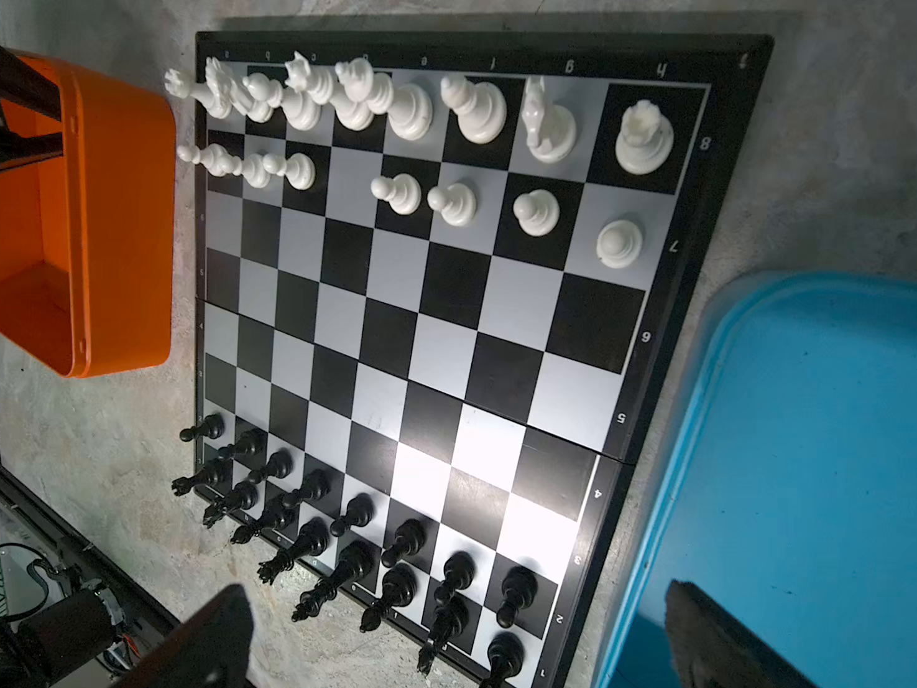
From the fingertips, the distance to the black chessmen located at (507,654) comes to 0.138 m.
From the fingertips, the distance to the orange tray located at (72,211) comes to 0.307 m.
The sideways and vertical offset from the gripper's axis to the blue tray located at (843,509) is 0.142 m right and 0.024 m down.
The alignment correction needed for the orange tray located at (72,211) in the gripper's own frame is 0.224 m left and 0.053 m up.
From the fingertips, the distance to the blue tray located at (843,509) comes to 0.153 m.
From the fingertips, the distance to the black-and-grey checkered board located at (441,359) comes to 0.119 m.
